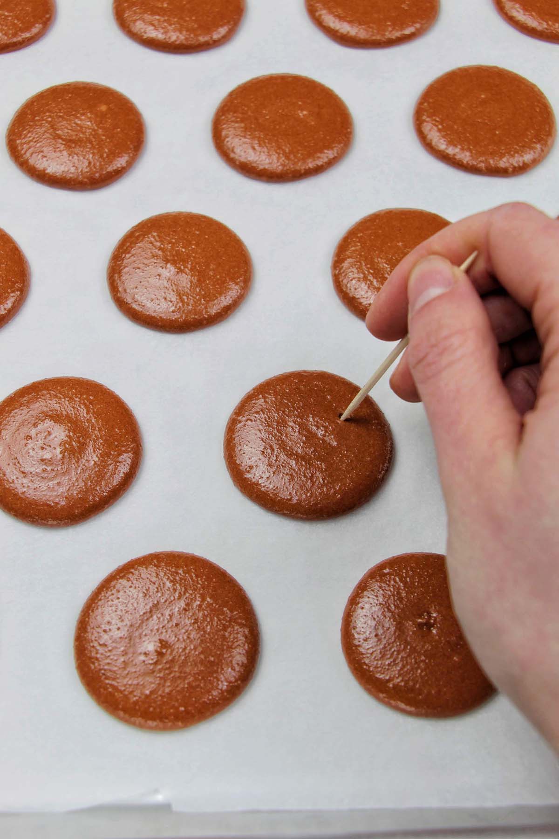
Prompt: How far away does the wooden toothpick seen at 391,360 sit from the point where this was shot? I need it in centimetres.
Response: 28.0

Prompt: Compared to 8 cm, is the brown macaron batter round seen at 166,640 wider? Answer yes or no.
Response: no

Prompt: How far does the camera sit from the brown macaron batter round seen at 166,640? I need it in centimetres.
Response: 28.6

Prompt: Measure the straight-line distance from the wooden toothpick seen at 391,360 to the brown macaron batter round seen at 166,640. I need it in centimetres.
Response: 8.7

